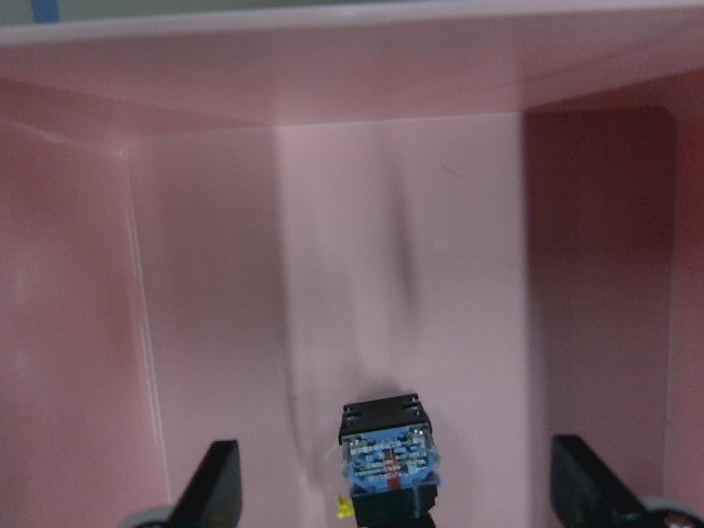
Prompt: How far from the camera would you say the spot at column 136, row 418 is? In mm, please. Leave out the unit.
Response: 206

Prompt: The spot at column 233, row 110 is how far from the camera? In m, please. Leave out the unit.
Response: 0.169

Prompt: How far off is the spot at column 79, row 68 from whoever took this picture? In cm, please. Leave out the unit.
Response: 11.7

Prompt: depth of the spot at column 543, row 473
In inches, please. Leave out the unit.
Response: 8.8

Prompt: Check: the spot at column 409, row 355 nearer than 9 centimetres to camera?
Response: No.

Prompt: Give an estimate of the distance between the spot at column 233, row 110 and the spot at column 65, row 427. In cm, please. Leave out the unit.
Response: 11.5

